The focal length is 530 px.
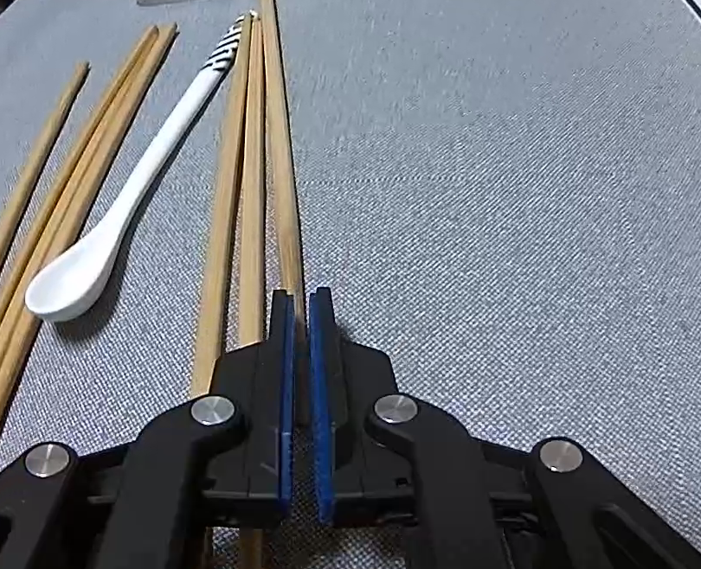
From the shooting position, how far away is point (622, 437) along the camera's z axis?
111 millimetres

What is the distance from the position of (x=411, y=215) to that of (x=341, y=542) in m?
0.09

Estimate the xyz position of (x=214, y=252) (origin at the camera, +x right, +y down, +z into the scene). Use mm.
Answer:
(-40, -9, 152)

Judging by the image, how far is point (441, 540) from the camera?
62mm

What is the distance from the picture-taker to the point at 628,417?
0.11m

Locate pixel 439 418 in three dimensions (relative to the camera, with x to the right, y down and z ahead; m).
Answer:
(0.015, 0.022, 0.084)

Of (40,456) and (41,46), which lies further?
(41,46)

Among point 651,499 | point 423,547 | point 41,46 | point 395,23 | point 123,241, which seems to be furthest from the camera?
point 41,46

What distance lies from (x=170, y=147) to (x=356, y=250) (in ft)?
0.28

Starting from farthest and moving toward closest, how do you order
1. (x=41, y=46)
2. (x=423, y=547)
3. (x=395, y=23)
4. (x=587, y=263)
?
(x=41, y=46) → (x=395, y=23) → (x=587, y=263) → (x=423, y=547)

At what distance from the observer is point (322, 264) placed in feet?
0.49

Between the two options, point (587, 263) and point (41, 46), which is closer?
point (587, 263)

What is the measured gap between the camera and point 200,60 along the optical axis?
0.22 m

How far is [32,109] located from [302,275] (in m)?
0.18

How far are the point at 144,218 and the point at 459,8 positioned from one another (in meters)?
0.17

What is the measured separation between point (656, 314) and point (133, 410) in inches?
5.49

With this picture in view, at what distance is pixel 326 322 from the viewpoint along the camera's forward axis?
110 mm

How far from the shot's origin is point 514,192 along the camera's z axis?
0.16 meters

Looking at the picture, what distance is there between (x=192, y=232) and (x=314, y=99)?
2.87 inches

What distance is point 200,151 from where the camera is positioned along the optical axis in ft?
0.61

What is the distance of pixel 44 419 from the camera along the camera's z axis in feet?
0.42

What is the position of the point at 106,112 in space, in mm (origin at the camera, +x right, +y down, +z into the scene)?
(-104, -71, 202)
